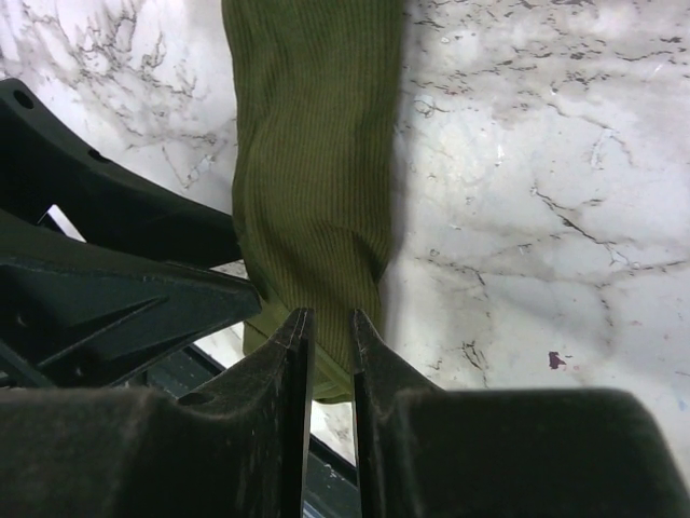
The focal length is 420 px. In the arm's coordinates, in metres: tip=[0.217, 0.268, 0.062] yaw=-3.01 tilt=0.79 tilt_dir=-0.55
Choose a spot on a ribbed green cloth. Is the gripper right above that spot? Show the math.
Ribbed green cloth: pixel (315, 62)
Where the gripper would land: (403, 271)
Offset right in the picture ≈ -0.031 m
Offset up in the picture ≈ 0.083 m
Picture right, in the arm's axes = (cos(yaw), sin(yaw)) = (cos(-3.01), sin(-3.01)) = (-0.991, -0.131)
Picture up, in the arm's axes = (-sin(yaw), cos(yaw)) = (0.131, -0.991)
Move = offset right * picture right + offset up * picture up = -0.031 * (-0.991, -0.131) + 0.083 * (0.131, -0.991) = (0.042, -0.078) m
Goal = tip + move = (0.217, 0.268) + (0.042, -0.078) = (0.259, 0.190) m
Distance to move = sqrt(0.042^2 + (-0.078)^2) = 0.089 m
Lined up (within 0.02 m)? 0.089 >= 0.02, so no
